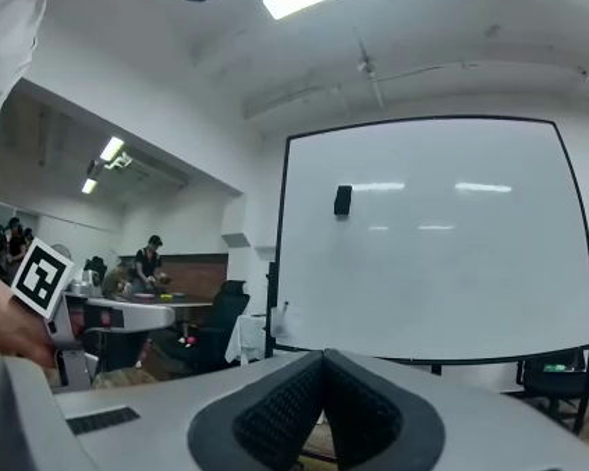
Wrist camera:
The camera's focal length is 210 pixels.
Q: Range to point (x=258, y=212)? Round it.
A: 9 ft.
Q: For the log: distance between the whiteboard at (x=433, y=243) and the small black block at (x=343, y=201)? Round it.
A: 1 ft.
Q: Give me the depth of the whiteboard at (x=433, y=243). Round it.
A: 2 ft.
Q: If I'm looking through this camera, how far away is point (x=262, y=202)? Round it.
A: 9 ft.
